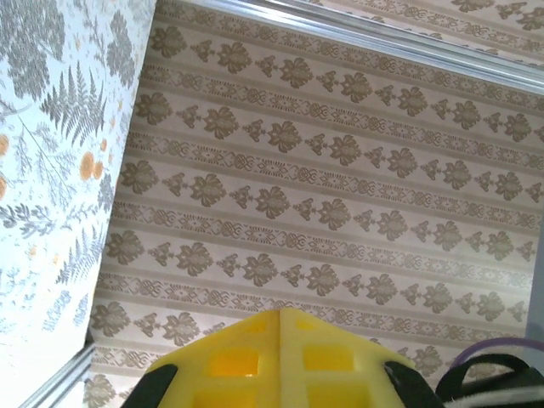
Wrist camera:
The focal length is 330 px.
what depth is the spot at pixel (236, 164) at The depth is 68.2 centimeters.
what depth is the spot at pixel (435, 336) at The depth is 73.5 centimeters.
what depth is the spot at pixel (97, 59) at The depth is 43.0 centimeters.
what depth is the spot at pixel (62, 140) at The depth is 38.4 centimeters.
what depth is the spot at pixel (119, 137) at The depth is 56.1 centimeters.
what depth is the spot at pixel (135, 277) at The depth is 64.6 centimeters.
